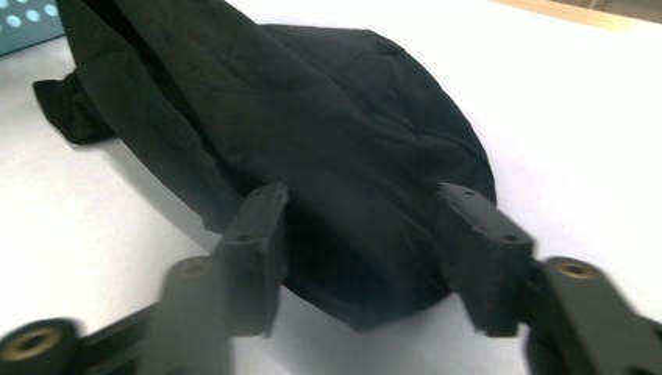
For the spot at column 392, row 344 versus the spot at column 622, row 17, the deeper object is the spot at column 622, row 17.
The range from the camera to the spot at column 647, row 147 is 200 millimetres.
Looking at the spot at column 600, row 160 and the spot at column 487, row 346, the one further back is the spot at column 600, row 160.
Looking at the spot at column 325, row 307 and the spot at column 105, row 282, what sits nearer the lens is the spot at column 325, row 307.
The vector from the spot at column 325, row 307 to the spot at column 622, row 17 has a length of 449 millimetres.
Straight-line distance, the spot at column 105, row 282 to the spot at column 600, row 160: 270 millimetres.
